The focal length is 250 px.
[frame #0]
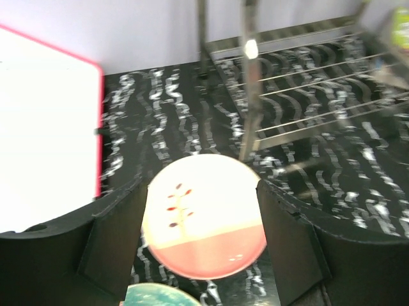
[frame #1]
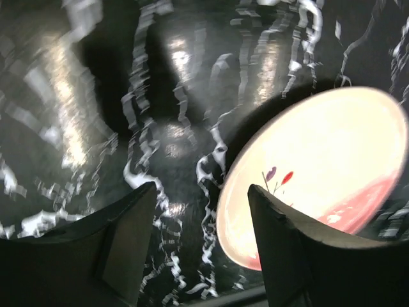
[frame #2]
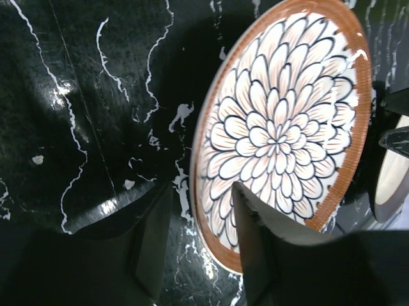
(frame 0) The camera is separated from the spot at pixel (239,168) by 44.4 centimetres.
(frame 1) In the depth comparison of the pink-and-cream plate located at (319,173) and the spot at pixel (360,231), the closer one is the pink-and-cream plate located at (319,173).
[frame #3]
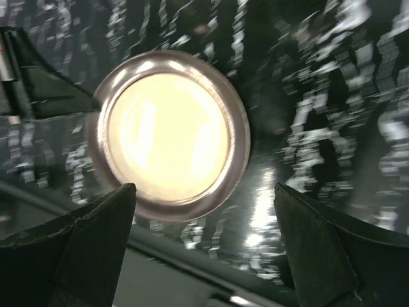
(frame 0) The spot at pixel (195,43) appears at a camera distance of 58.2 centimetres.
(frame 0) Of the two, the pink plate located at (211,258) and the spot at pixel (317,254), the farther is the pink plate located at (211,258).
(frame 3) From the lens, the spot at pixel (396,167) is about 28.2 centimetres away.
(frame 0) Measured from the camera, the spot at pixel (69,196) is 37.8 centimetres away.
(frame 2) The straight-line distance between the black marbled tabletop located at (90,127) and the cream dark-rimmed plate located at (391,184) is 47.6 centimetres.
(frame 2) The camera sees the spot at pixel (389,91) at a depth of 35.1 centimetres.
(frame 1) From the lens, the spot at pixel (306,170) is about 23.7 centimetres away.
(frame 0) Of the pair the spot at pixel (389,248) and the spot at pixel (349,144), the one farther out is the spot at pixel (349,144).
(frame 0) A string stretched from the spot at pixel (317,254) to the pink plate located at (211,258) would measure 32.3 centimetres.
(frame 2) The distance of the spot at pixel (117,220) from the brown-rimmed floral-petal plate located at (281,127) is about 15.8 centimetres.
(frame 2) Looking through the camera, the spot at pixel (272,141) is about 20.4 centimetres away.
